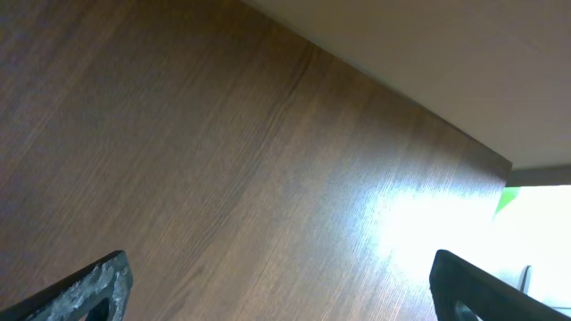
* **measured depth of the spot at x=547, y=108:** 35.4 centimetres
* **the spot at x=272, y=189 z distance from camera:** 42.0 centimetres
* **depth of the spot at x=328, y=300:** 41.2 centimetres
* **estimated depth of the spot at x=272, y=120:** 43.3 centimetres
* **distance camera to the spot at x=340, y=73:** 46.0 centimetres
